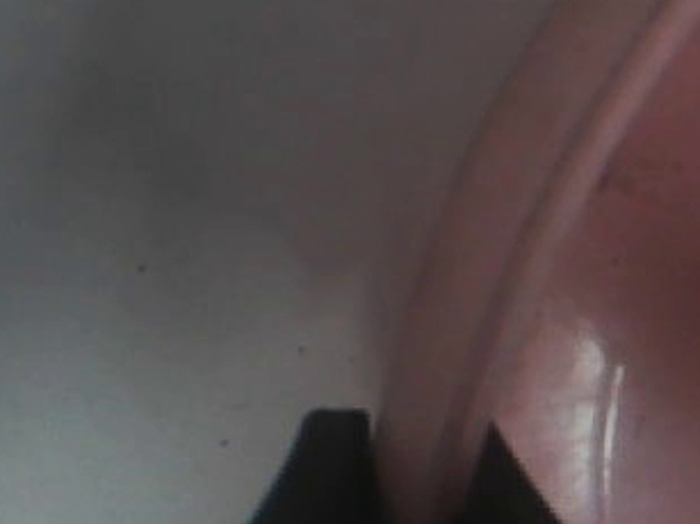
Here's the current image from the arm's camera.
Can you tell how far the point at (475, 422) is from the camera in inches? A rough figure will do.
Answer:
4 inches
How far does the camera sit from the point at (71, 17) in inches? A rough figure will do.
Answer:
5 inches
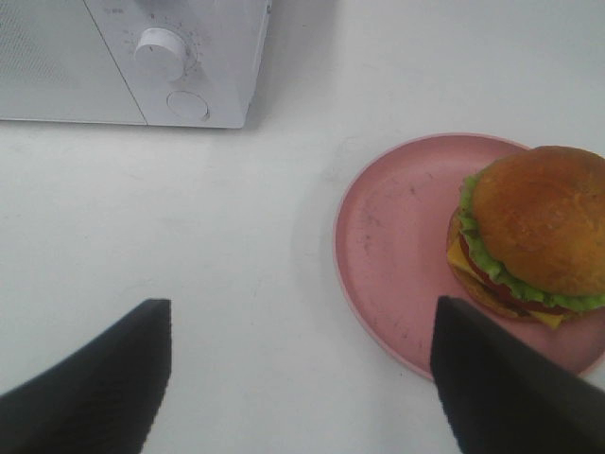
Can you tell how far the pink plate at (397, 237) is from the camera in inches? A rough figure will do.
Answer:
15 inches
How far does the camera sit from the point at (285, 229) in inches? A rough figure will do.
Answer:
16 inches
